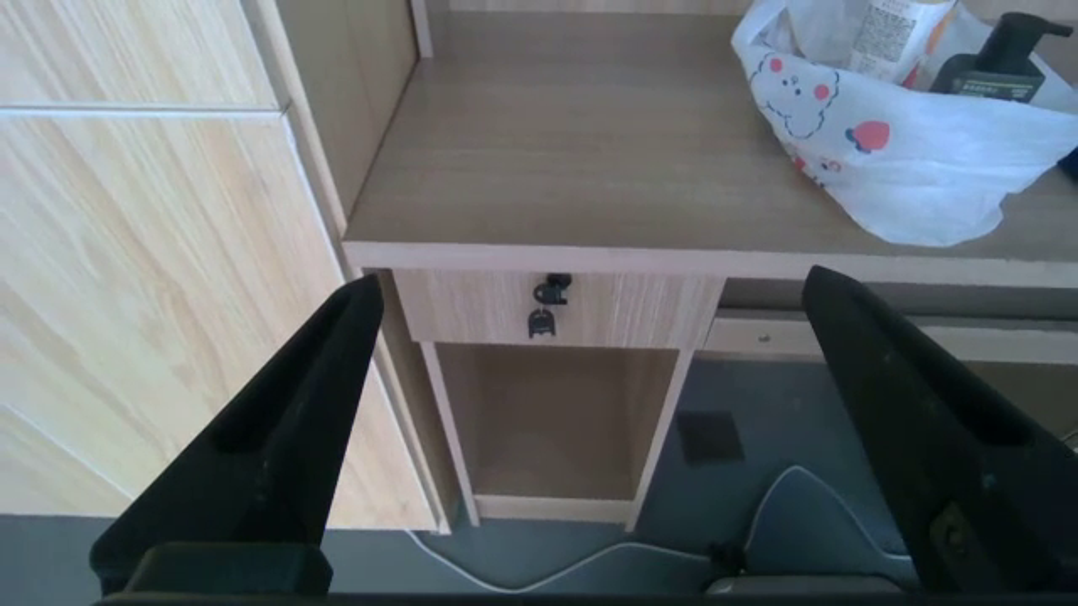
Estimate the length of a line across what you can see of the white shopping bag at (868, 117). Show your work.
Actual size ≈ 23.4 cm
Edge pixels: (747, 77), (1039, 175)
Size in the image = √((1039 − 747)² + (175 − 77)²) = 308 px
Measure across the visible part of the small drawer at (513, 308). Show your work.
Actual size ≈ 29.1 cm
Edge pixels: (402, 306), (712, 312)
Size in the image = √((712 − 402)² + (312 − 306)²) = 310 px
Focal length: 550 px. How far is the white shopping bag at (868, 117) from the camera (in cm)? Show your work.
Distance = focal length × actual size ÷ size in the image = 550 × 23.4 ÷ 308 = 41.8 cm
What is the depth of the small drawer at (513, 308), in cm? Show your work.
Distance = focal length × actual size ÷ size in the image = 550 × 29.1 ÷ 310 = 51.6 cm
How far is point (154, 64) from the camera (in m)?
0.343
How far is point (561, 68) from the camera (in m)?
0.633
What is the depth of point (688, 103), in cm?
58.1
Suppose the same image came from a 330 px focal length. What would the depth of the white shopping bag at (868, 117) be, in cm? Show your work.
Distance = focal length × actual size ÷ size in the image = 330 × 23.4 ÷ 308 = 25.1 cm
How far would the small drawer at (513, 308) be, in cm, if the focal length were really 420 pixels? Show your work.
Distance = focal length × actual size ÷ size in the image = 420 × 29.1 ÷ 310 = 39.4 cm
